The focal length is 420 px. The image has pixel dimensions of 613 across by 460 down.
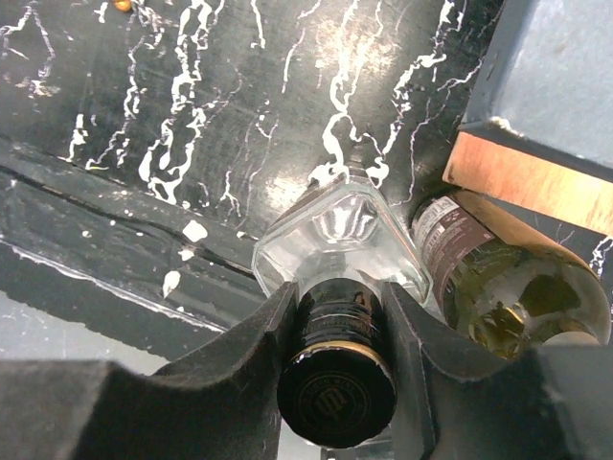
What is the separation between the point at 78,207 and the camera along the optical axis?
40.8 centimetres

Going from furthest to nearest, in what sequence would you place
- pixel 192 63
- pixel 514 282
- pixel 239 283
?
1. pixel 239 283
2. pixel 192 63
3. pixel 514 282

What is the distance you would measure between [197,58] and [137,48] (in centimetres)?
5.1

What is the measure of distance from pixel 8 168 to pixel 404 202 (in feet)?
1.195

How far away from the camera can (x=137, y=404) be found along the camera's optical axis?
0.032m

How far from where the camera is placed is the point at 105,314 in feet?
1.407

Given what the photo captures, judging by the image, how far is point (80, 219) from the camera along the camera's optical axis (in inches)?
16.17

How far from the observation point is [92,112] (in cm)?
38.1

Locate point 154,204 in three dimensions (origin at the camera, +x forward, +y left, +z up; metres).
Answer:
(0.399, 0.139, 0.023)

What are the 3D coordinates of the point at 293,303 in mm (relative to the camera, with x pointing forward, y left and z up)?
(137, 4, -24)

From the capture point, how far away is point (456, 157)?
34.0 cm

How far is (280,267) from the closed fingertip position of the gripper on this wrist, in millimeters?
47

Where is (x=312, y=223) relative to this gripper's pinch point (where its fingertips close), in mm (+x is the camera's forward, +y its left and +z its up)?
(43, 3, 22)

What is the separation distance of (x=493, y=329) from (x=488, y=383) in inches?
6.66

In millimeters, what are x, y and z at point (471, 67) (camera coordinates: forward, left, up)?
(330, -136, 134)

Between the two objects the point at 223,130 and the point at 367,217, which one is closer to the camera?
the point at 367,217

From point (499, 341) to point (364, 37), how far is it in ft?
0.864

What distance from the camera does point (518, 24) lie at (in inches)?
2.26

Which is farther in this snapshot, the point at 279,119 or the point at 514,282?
the point at 279,119

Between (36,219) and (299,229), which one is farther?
(36,219)

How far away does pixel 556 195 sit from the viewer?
0.336m

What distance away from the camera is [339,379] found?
96 mm

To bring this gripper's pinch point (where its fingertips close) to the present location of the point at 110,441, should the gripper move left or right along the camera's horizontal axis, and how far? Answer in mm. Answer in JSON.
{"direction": "left", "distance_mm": 21}

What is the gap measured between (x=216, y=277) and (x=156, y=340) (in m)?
0.093

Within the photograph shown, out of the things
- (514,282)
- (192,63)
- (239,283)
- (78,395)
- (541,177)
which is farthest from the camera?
(239,283)

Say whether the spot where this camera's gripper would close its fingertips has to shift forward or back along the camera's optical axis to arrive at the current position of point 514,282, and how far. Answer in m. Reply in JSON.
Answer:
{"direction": "forward", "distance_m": 0.033}
